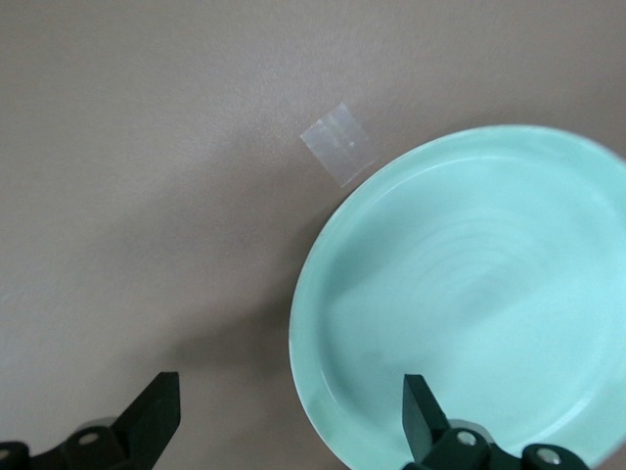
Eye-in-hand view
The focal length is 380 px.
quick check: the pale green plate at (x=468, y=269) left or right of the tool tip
right
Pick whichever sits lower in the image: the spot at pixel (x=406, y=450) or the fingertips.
the spot at pixel (x=406, y=450)
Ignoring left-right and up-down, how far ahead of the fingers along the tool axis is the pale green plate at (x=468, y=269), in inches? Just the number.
0.9
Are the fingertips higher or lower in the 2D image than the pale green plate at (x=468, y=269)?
lower
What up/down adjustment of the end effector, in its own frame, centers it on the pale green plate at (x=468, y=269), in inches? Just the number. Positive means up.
1.8
